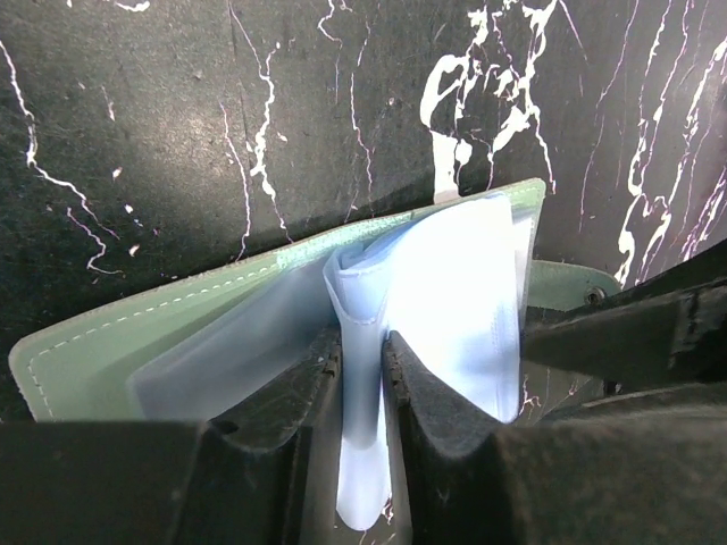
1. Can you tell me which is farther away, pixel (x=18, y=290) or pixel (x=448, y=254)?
pixel (x=448, y=254)
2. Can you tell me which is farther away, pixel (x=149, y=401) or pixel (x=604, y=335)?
pixel (x=604, y=335)
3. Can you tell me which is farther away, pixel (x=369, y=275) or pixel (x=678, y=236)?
pixel (x=678, y=236)
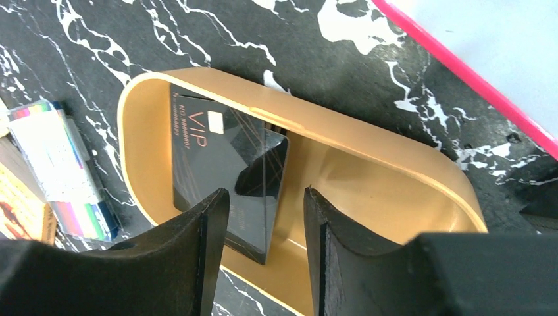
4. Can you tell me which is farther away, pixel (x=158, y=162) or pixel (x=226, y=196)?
pixel (x=158, y=162)
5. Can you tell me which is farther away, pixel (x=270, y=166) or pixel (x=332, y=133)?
pixel (x=270, y=166)
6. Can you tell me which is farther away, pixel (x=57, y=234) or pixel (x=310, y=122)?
pixel (x=57, y=234)
